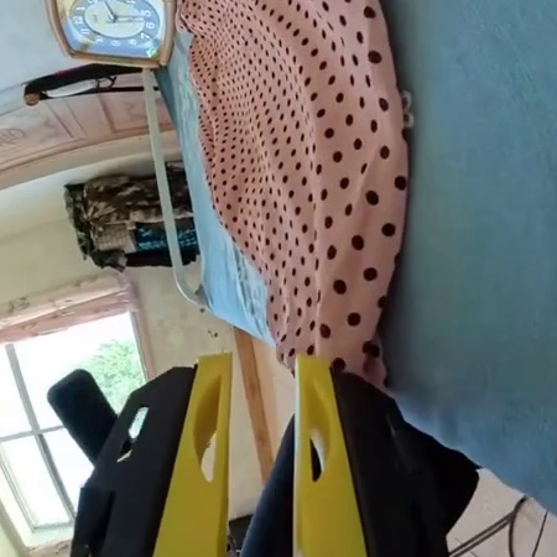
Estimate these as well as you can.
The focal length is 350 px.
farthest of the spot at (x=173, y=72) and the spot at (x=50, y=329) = spot at (x=50, y=329)
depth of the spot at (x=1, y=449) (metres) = 2.57
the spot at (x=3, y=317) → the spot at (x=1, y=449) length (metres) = 1.50
